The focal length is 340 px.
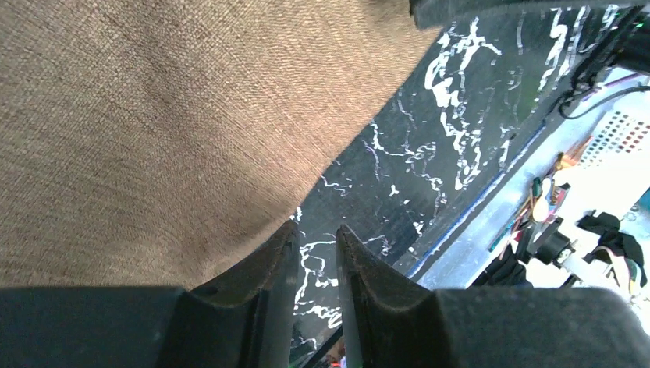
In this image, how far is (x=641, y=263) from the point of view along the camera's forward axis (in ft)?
6.257

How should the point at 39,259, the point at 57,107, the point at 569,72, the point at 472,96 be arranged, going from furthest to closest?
1. the point at 569,72
2. the point at 472,96
3. the point at 39,259
4. the point at 57,107

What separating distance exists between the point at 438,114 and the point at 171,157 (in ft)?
0.640

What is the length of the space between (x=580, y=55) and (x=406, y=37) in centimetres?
36.1

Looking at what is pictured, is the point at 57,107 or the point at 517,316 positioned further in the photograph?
the point at 57,107

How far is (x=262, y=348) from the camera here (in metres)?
0.063

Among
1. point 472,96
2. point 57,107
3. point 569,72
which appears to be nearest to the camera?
point 57,107

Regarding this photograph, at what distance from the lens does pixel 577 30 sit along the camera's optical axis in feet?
1.115

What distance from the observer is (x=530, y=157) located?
1.673 ft

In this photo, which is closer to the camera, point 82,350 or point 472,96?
point 82,350

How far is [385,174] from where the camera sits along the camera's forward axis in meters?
0.254

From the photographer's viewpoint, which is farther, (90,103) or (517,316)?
(90,103)

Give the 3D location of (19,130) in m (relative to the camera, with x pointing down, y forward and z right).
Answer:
(-0.016, 0.099, -0.092)

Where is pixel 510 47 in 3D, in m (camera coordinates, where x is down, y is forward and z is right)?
(-0.109, 0.270, 0.148)

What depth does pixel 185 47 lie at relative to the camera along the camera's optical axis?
0.339ft

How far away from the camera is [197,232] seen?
0.154m

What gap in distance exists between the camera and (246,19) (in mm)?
107

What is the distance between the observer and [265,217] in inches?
6.23

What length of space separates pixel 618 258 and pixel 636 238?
331 millimetres

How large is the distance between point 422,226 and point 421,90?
18.8 cm

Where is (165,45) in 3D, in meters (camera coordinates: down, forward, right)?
(-0.042, 0.102, -0.049)

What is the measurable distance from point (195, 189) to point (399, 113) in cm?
14.0
